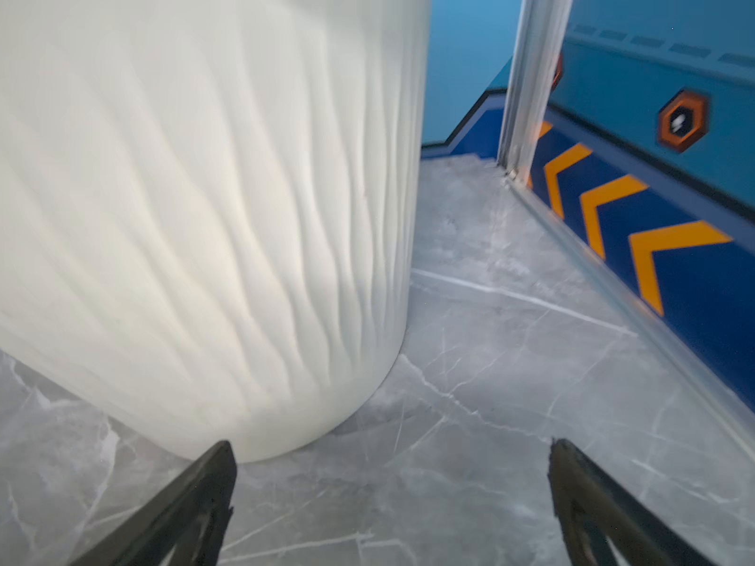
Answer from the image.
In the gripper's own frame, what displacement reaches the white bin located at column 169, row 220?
left by 5.8 centimetres, then up by 6.3 centimetres, then forward by 1.6 centimetres
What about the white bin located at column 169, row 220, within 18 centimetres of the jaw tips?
yes
